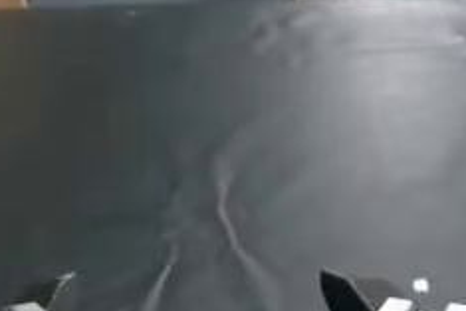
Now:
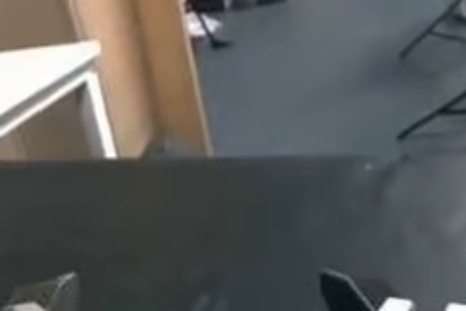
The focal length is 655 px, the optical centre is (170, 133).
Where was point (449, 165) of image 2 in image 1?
[199, 9]
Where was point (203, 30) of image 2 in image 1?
out of view
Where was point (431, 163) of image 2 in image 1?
[184, 8]
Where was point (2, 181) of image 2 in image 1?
out of view
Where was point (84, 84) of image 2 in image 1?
out of view
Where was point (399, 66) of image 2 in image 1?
out of view
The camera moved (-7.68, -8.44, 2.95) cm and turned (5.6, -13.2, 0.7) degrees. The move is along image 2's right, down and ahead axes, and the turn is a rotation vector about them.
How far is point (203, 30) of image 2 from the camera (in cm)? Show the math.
In image 1: out of view, so can't triangulate
Depth by eye ~ 453.5 cm
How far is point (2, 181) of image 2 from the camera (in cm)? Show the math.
In image 1: out of view, so can't triangulate
Depth by eye ~ 75.9 cm
